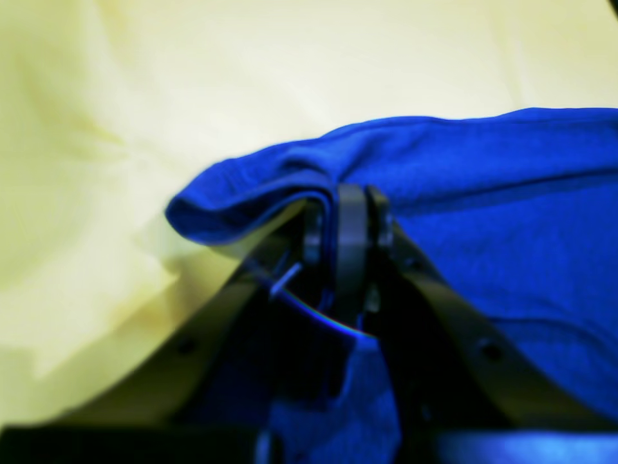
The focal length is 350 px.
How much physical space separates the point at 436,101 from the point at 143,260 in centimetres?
18.4

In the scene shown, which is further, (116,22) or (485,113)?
(485,113)

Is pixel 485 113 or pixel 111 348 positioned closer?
pixel 111 348

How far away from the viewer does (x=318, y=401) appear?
0.148m

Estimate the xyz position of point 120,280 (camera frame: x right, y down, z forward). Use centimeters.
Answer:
(-7.3, 1.9, 14.5)

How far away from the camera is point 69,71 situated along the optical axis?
5.86 inches

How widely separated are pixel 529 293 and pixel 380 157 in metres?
0.120

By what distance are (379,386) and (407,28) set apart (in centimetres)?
20.6

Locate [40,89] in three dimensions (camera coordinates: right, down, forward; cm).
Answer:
(-10.2, -5.4, 14.5)

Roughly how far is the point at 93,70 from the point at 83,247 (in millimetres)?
72

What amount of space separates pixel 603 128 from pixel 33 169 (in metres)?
0.340

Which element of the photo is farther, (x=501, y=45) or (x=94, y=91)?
(x=501, y=45)

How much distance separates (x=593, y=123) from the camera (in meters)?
0.236

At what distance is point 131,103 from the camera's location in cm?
15.5

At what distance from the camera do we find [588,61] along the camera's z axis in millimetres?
278

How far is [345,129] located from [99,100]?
10.7 cm

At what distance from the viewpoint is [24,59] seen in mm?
144

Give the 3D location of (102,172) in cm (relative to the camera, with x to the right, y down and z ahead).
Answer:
(-8.1, -2.4, 14.9)

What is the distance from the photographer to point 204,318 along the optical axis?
0.074m

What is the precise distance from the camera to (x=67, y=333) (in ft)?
0.449

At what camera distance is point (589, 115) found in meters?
0.239
